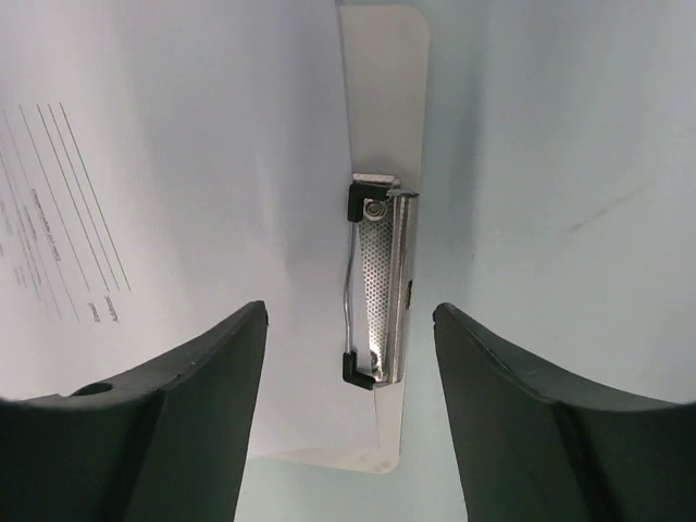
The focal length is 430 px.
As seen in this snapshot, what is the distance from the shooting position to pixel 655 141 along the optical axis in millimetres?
152

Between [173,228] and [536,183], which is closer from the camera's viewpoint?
[536,183]

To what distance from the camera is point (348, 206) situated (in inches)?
7.08

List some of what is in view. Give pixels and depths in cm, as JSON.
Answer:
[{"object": "clip", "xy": [381, 283], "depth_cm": 19.1}, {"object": "folder", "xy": [386, 87], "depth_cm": 16.2}]

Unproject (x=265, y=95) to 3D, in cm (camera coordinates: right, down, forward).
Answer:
(-3.5, -6.8, 17.2)

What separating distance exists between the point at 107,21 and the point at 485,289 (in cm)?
19.4

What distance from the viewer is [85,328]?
0.237 meters

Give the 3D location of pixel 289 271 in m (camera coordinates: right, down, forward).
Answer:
(-0.030, 0.004, 0.200)

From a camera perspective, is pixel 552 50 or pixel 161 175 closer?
pixel 552 50

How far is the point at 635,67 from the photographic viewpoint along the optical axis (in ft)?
0.476

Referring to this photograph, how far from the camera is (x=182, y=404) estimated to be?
0.078m

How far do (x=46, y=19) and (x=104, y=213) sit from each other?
0.084 metres

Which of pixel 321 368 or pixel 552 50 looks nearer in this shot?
pixel 552 50

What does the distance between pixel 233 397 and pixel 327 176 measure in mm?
102

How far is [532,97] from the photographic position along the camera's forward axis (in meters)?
0.154

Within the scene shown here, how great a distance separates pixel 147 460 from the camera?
0.212 feet

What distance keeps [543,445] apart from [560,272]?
12.9 centimetres

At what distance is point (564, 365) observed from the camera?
0.192 metres
